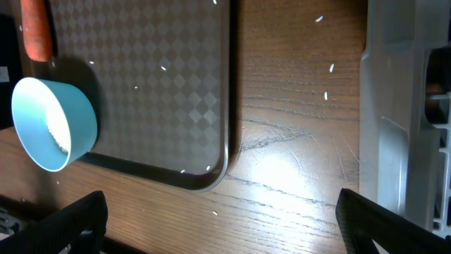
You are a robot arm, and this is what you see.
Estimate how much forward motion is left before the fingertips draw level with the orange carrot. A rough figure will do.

242mm

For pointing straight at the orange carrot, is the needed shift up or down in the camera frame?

up

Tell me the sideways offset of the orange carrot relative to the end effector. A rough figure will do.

239mm left

